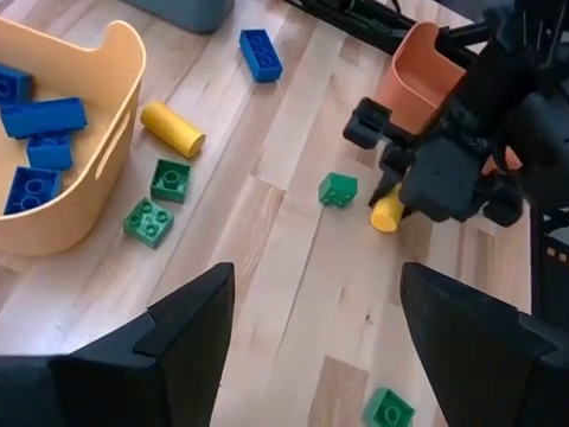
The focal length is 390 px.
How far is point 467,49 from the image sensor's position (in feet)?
1.875

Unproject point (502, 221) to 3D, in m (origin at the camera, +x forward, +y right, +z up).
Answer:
(0.354, 0.201, -0.007)

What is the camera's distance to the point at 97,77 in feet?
1.128

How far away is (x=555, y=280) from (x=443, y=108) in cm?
157.8

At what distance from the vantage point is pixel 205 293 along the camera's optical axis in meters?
0.084

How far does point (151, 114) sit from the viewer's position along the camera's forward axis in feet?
1.240

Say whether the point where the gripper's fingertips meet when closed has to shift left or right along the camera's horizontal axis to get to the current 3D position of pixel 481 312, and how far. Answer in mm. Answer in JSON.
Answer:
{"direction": "right", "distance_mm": 28}

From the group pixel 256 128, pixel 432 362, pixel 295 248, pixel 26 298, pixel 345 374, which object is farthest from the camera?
pixel 256 128

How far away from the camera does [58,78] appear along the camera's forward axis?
35.4 cm

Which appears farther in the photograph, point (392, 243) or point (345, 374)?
point (392, 243)

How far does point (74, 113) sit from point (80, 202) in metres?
0.130

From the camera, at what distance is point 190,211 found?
37.2cm

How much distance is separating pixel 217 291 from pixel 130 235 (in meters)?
0.283

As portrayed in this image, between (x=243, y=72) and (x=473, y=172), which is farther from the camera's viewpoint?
(x=243, y=72)

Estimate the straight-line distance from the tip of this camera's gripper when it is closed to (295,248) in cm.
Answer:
28.0

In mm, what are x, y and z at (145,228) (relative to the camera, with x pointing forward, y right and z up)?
(331, -121, -13)

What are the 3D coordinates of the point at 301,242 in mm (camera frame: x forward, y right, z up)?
(394, 17, -30)

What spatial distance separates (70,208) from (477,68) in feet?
1.010

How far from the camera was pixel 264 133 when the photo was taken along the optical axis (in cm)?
43.9

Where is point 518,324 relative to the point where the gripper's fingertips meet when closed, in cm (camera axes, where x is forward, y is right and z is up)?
(-4.3, 3.2, 0.1)

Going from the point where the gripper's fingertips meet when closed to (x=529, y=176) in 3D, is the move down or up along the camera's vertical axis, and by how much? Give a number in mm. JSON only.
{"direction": "up", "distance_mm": 45}

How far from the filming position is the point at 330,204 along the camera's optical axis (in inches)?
16.67

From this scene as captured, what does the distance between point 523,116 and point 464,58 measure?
0.365 m

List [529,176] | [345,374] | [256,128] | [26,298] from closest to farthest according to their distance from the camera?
[529,176]
[26,298]
[345,374]
[256,128]

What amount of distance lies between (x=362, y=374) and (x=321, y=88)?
0.342 m

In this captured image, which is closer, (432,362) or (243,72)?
(432,362)

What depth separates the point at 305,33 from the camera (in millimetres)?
532
